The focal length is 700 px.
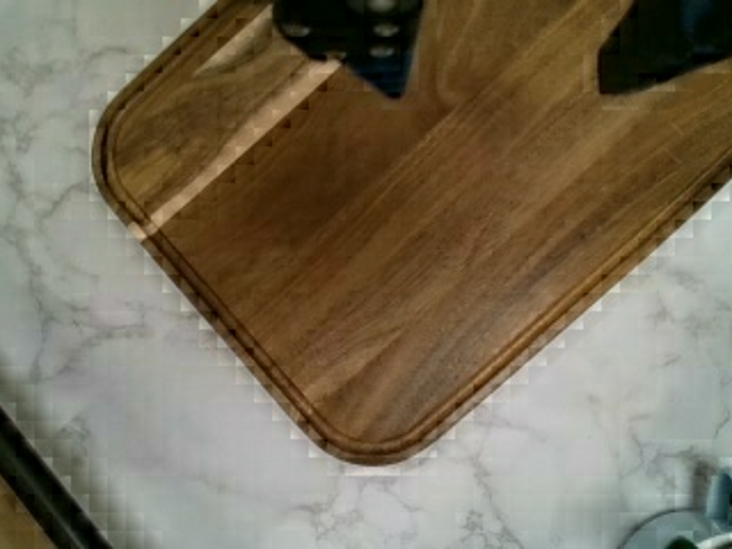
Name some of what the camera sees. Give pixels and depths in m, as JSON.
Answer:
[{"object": "walnut cutting board", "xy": [419, 229], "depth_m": 0.452}]

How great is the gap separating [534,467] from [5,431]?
1.029ft

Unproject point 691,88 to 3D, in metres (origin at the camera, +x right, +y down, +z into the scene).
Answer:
(0.207, -0.119, 0.450)

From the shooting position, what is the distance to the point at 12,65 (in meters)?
0.496

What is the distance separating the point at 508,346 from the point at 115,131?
11.78 inches

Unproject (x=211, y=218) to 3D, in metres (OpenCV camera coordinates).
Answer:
(-0.102, -0.037, 0.465)

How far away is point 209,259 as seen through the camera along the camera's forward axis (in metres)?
0.462

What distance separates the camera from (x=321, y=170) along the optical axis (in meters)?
0.460

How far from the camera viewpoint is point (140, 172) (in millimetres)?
475

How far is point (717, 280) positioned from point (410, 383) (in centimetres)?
20.6

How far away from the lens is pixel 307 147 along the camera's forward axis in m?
0.463

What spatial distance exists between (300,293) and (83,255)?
15.4 cm

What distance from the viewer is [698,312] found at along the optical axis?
45.2 cm

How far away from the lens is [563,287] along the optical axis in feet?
1.456

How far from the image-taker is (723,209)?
0.453 metres
